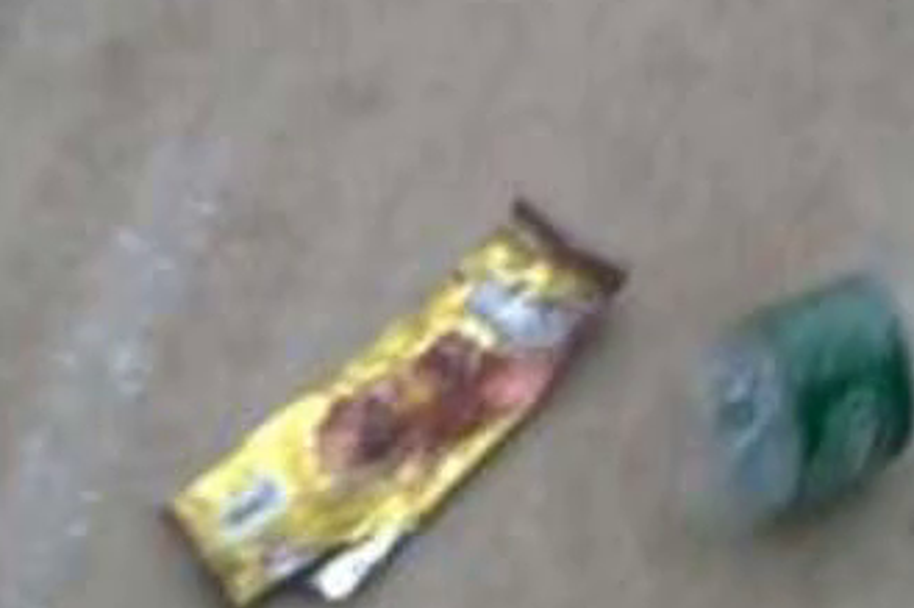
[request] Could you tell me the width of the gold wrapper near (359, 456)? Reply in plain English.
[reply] 0.067 m
